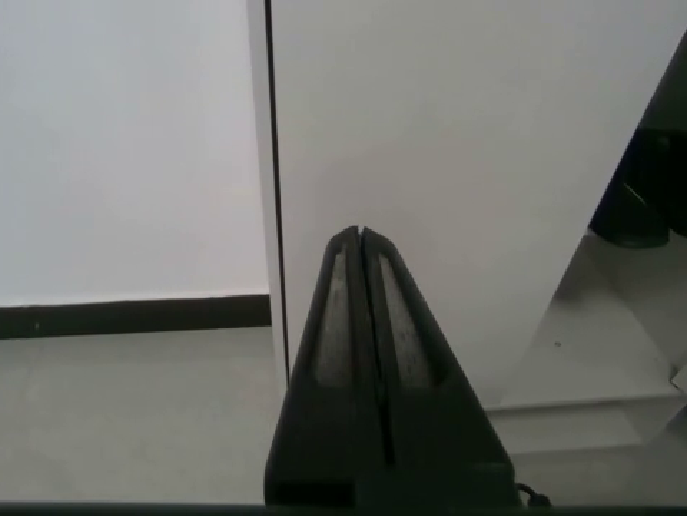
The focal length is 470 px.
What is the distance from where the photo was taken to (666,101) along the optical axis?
2.031 ft

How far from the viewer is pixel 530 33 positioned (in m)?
0.272

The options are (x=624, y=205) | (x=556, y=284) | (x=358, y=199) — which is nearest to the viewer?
(x=358, y=199)

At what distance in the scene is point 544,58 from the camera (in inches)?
11.15

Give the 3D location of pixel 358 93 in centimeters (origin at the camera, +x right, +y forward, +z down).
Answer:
(0.8, 27.5, -9.5)

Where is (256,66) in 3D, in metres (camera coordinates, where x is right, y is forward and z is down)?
(-0.047, 0.252, -0.103)

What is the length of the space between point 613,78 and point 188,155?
1.580 ft

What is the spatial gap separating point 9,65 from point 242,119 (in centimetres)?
26.4

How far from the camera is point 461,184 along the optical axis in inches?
13.16

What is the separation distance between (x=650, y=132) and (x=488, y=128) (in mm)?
393

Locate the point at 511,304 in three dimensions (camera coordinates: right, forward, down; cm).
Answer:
(15.3, 43.6, 4.3)

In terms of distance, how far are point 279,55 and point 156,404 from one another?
0.613 metres

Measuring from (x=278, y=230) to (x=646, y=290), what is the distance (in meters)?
0.590

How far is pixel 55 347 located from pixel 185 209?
0.352 meters

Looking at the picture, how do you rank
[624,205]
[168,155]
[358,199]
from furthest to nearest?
[168,155] > [624,205] > [358,199]

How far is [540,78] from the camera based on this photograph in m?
0.291

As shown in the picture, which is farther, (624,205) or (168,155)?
(168,155)

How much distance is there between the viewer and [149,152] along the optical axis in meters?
0.598

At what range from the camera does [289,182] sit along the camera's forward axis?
30.5 centimetres

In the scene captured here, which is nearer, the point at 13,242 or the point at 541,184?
the point at 541,184

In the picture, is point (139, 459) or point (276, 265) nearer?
point (276, 265)

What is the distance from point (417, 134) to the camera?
11.82 inches

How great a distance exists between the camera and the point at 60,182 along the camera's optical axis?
0.610m
